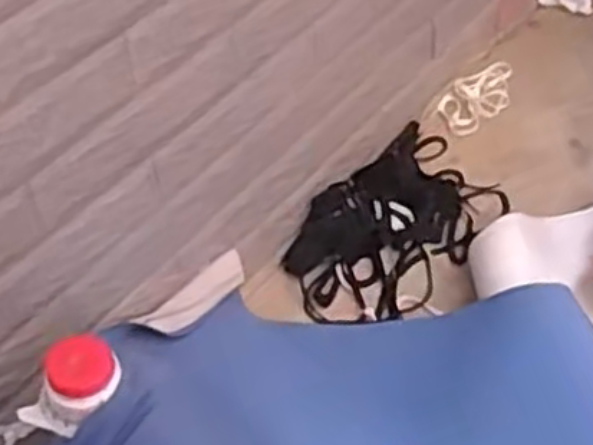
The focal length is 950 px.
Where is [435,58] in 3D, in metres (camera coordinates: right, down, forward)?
(0.184, -0.217, 1.247)

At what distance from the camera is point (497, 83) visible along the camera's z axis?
133.3cm

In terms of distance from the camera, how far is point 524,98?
4.398ft

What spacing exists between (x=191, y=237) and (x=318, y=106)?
219mm

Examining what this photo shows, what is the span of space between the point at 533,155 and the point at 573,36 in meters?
0.298

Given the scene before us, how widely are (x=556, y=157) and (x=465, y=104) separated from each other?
14.8cm

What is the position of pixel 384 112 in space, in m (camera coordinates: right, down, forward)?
(0.111, -0.139, 1.194)

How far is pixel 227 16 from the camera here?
849 millimetres

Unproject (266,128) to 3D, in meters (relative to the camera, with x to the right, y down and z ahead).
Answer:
(-0.031, -0.097, 0.978)

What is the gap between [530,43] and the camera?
1413mm

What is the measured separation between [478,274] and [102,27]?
1.577ft

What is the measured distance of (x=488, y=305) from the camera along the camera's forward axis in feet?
3.261

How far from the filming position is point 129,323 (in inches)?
35.23

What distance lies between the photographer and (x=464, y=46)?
1.325 m

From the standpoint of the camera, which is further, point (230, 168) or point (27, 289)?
point (230, 168)

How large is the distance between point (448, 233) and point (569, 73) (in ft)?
1.280

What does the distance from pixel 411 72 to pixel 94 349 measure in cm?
71.3

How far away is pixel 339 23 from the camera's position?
1015 millimetres

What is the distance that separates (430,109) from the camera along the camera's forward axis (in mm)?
1286

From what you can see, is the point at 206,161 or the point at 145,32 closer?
the point at 145,32

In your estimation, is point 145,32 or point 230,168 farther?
point 230,168
